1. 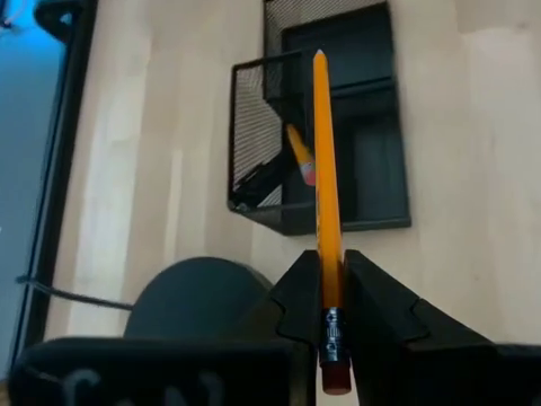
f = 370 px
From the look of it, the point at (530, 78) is 10.4 inches from the camera.
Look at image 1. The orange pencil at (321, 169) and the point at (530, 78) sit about 9.7 inches from each other.
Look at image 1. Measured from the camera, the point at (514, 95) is 10.5 inches away.
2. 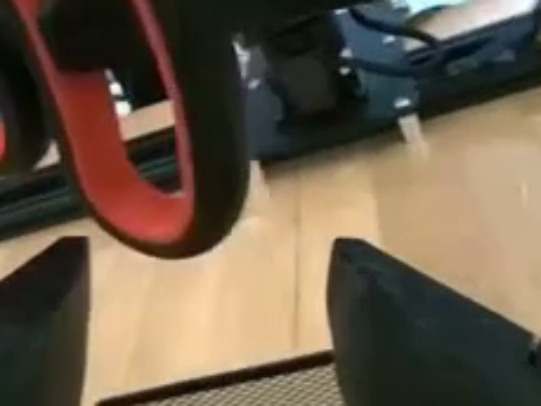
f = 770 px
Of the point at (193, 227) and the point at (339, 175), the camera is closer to the point at (193, 227).
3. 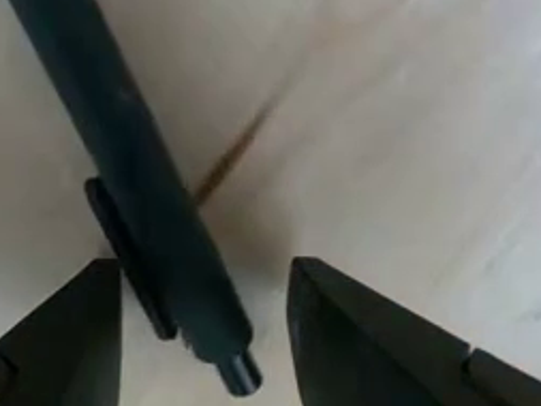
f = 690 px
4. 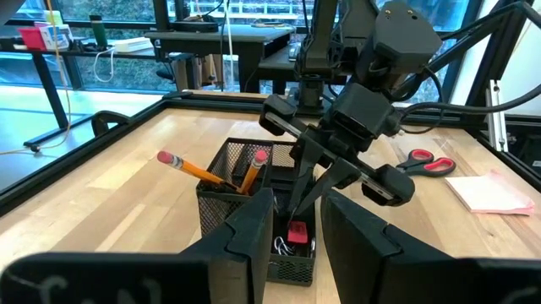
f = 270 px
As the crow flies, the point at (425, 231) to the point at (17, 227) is 19.1 inches.
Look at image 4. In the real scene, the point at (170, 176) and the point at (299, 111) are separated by 13.5 inches, point to point.
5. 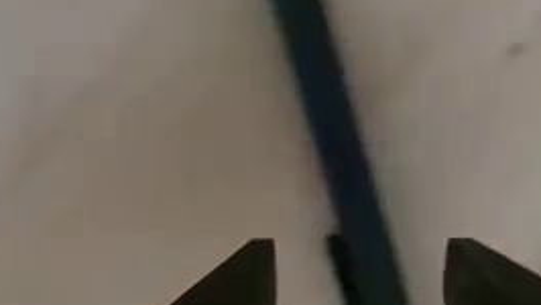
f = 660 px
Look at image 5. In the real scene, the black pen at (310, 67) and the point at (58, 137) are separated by 2.2 inches, point to point.
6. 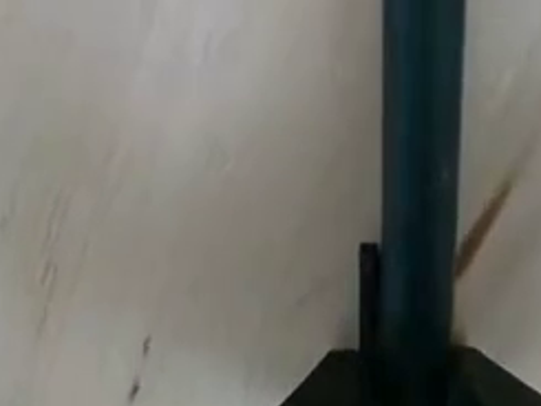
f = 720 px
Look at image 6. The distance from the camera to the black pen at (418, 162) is 3.7 inches.
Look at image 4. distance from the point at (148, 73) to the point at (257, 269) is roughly 134.6 inches
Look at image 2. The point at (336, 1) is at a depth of 5.1 inches.
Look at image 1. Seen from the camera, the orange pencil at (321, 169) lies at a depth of 4.8 inches.
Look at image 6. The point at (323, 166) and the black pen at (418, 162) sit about 0.6 inches from each other.
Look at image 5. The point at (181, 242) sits 5.7 inches from the camera.
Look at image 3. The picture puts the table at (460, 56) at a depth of 4.3 inches.
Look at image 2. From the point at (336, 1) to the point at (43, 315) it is 3.1 inches.
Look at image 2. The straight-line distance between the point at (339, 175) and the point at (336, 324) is 15.5 inches.
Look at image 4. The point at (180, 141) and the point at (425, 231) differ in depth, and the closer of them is the point at (425, 231).
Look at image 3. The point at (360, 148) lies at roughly 4.4 inches from the camera.
